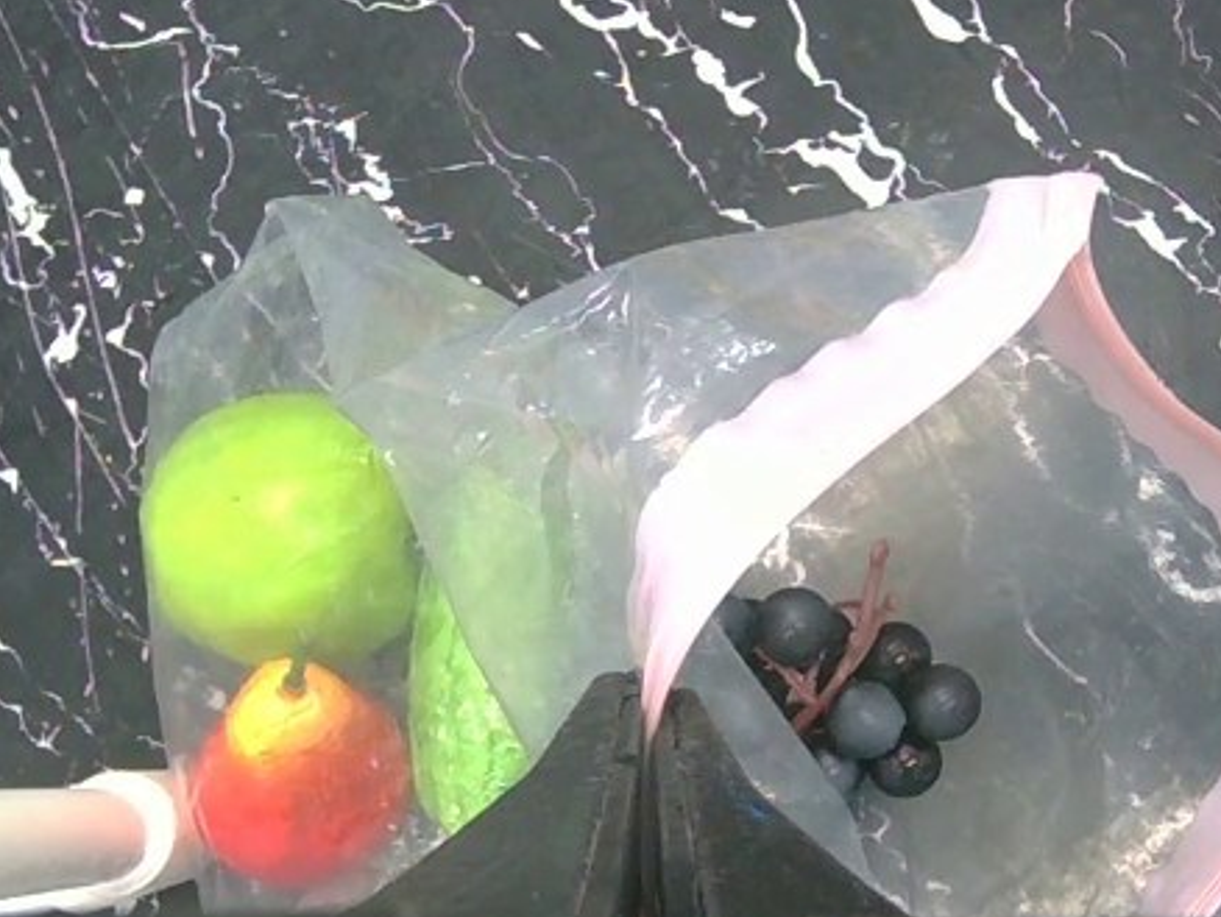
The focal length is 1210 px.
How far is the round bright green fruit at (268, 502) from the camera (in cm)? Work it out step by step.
Actual size ~ 6.8 cm
Endpoints: (249, 401), (297, 644)
Apparent size = sqrt((297 - 249)**2 + (644 - 401)**2) = 248 px
Distance from the camera = focal length * actual size / apparent size = 1210 * 6.8 / 248 = 33.2 cm
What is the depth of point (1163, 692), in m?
0.35
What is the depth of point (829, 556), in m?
0.37
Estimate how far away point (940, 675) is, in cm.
28.8
